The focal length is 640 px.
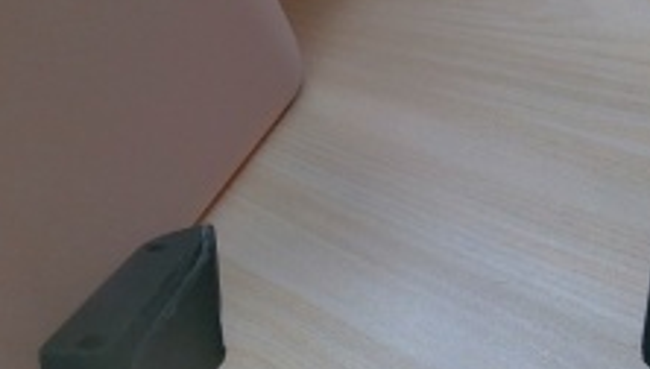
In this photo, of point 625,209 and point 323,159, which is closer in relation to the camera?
point 625,209

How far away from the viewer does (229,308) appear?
0.619 ft

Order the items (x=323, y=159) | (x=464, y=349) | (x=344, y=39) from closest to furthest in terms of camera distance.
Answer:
(x=464, y=349) → (x=323, y=159) → (x=344, y=39)

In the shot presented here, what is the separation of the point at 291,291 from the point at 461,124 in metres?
0.072

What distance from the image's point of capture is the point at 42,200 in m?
0.161

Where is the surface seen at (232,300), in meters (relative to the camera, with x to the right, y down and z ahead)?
(-0.027, 0.035, 0.190)

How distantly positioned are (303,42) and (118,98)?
0.298ft

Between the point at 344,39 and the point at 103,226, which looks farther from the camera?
the point at 344,39

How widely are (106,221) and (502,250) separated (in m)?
0.107

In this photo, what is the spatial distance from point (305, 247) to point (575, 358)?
0.082 metres

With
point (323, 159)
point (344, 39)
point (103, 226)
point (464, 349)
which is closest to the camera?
point (464, 349)

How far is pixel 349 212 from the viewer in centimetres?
19.2

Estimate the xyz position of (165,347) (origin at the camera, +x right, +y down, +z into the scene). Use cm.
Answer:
(-1.9, 2.0, 7.8)

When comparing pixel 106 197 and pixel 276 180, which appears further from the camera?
pixel 276 180

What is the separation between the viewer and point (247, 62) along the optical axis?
198 mm

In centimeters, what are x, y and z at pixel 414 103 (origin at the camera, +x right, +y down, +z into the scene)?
(2.9, -2.6, 20.6)

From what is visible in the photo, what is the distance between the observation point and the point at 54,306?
0.173 metres

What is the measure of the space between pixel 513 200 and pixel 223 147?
90 millimetres

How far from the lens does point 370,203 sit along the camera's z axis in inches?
7.52

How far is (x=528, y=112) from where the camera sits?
0.618 ft

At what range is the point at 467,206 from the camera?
0.587ft

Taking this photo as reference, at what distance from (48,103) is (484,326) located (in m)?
0.118

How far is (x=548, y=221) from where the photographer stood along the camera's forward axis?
167 millimetres
